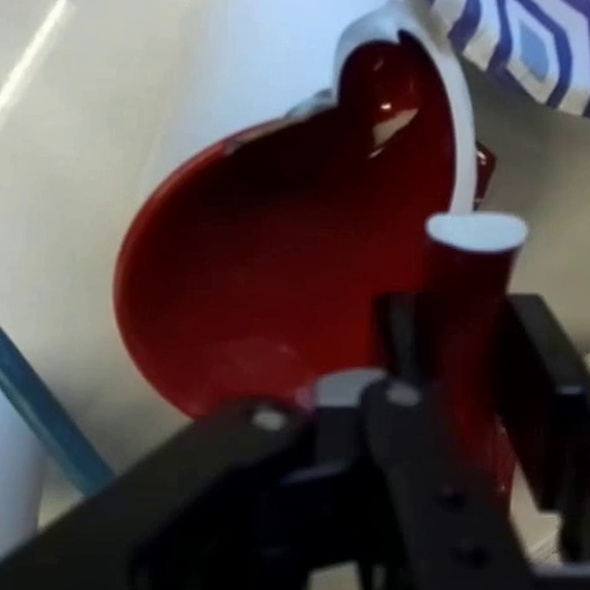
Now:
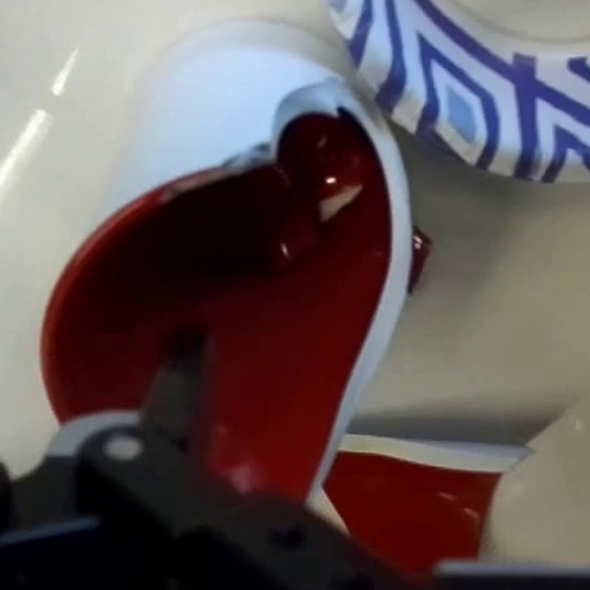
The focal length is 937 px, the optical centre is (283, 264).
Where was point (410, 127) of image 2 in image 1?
[481, 64]
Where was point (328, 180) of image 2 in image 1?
[384, 106]
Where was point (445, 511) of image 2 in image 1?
hidden
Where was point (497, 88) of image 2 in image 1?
[570, 23]
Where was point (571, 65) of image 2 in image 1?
out of view
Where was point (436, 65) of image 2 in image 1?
out of view
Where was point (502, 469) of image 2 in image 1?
hidden
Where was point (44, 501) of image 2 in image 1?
on the gripper
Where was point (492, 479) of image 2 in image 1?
hidden
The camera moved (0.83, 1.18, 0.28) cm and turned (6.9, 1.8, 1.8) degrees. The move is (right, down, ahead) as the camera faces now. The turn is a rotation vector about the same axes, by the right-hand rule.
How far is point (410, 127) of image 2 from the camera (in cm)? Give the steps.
Same point in image 1: (481, 64)
Lens distortion: small
Without the rotation = (481, 64) rotated by (-6.9, -1.8, -1.8) degrees = (443, 175)
Shift in y = 175 - 127 = 48 px
Pixels from centre = 175 - 264 = -89 px
Depth = (focal length * move down - pixels from centre * move ahead) / shift = (937 * 1.18 - (-89) * 0.28) / 48 = (1105.66 - (-24.92)) / 48 = 1130.58 / 48 = 23.6 cm
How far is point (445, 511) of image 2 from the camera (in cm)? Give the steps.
Same point in image 1: hidden, so can't triangulate
Depth by eye ≈ 34.3 cm
